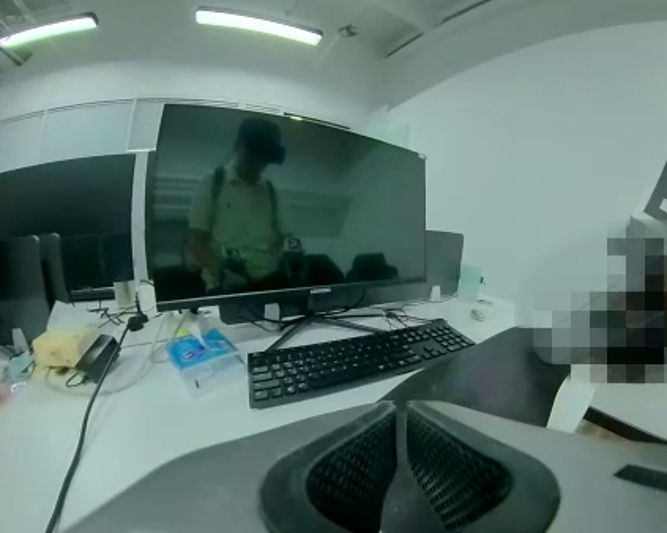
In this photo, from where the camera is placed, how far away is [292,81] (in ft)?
8.091

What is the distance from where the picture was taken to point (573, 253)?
0.869 meters

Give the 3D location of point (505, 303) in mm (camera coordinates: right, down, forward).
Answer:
(649, 137, 744)

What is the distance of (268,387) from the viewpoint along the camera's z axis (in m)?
0.323

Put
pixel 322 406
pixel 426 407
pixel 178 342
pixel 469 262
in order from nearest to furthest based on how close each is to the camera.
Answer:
pixel 426 407, pixel 322 406, pixel 178 342, pixel 469 262

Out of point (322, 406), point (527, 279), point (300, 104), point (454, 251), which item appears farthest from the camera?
point (300, 104)

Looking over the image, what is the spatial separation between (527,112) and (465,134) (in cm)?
52.8

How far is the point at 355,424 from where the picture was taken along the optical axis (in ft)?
0.257

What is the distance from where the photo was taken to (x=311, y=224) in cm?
48.3

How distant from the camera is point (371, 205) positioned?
0.535 metres

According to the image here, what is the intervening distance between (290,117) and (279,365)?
0.460m

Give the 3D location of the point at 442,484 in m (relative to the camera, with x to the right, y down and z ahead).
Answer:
(0.036, 0.084, 0.063)

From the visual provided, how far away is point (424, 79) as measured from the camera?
204.8cm

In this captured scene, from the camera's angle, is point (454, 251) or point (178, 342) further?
point (454, 251)

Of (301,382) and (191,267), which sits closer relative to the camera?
(301,382)

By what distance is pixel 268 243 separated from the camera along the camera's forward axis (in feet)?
1.482

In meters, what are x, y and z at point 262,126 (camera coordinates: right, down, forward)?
(-0.143, -0.263, 0.432)

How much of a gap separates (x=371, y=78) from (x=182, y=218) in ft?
11.245

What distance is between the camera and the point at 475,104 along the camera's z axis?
1.481 metres

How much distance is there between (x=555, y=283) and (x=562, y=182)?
1.968 ft

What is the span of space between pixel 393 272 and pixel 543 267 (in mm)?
1148

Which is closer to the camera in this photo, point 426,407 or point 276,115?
point 426,407

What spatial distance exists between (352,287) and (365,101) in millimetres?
3149
